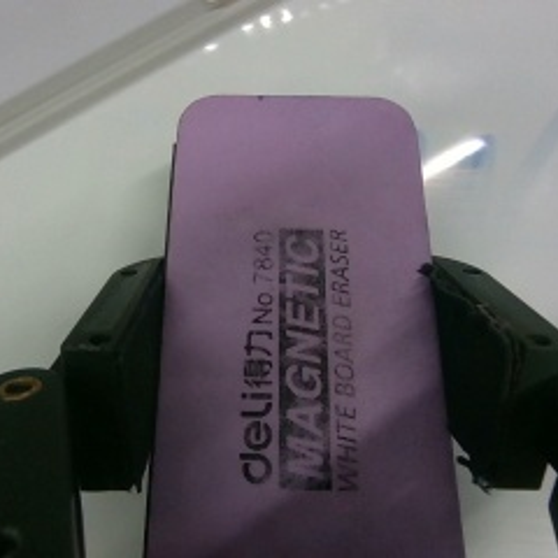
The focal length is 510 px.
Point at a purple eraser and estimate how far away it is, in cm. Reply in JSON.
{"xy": [303, 470], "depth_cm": 7.5}
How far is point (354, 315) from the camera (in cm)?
8.4
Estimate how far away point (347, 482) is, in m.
0.075
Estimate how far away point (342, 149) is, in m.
0.095
